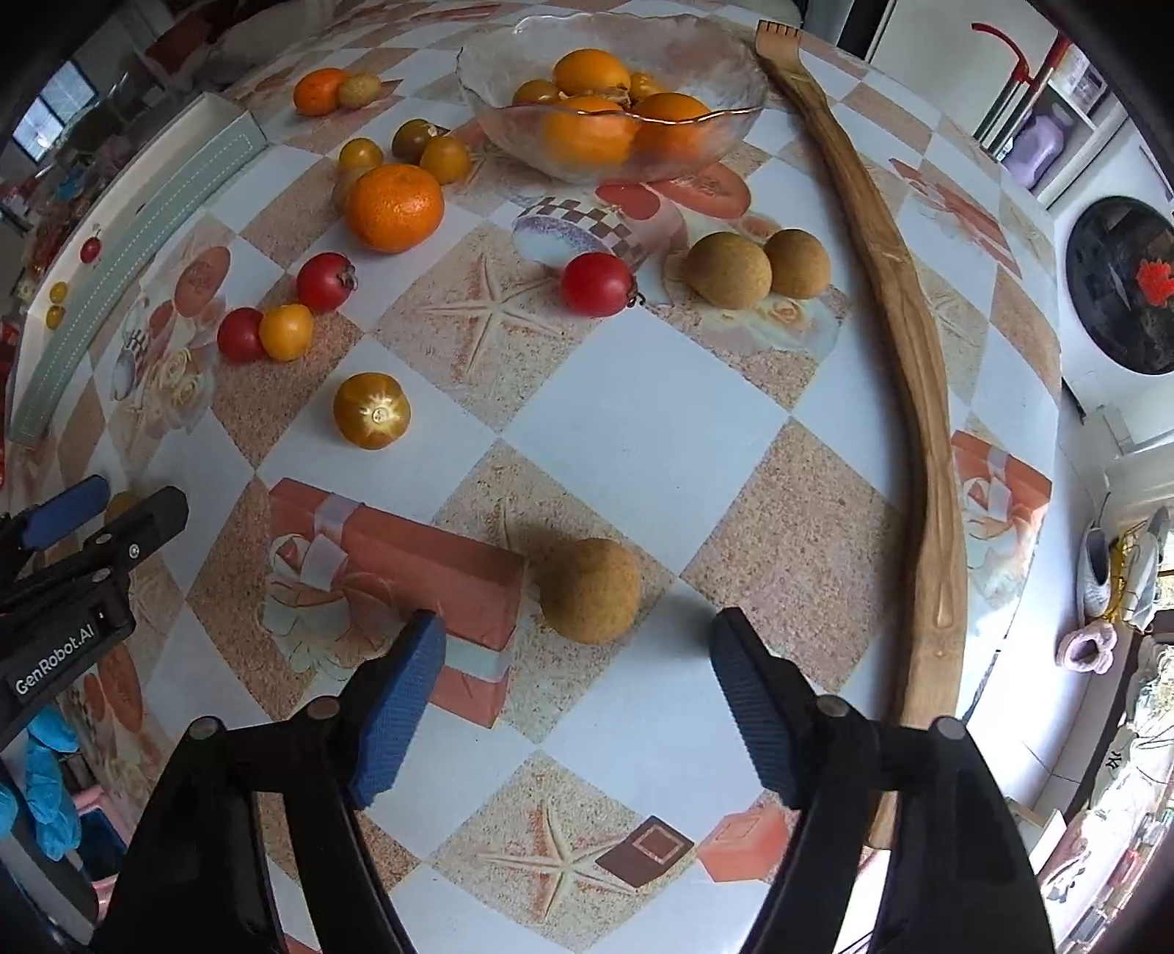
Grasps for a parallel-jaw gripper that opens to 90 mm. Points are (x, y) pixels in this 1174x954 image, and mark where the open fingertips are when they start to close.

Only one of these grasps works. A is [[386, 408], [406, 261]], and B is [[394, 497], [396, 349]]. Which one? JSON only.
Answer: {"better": "B", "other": "finger_hits_object"}

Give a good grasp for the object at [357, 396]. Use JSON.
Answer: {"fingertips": [[338, 478], [427, 363]]}

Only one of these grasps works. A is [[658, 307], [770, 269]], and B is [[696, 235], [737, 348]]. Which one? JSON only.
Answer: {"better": "B", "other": "blocked"}

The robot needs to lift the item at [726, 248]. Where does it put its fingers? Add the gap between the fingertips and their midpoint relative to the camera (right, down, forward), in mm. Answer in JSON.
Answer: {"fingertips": [[701, 230], [750, 353]], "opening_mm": 53, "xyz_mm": [49, -71, 132]}

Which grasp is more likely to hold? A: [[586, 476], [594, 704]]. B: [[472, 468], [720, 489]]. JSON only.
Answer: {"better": "A", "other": "misses"}

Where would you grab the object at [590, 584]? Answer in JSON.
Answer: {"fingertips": [[506, 626], [671, 554]]}

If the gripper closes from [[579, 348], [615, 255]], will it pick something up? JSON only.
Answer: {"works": true}

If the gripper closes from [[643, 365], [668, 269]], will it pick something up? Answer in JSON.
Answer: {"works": false, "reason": "slips"}

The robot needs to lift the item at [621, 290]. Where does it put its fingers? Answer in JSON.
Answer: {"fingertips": [[553, 377], [624, 231]]}

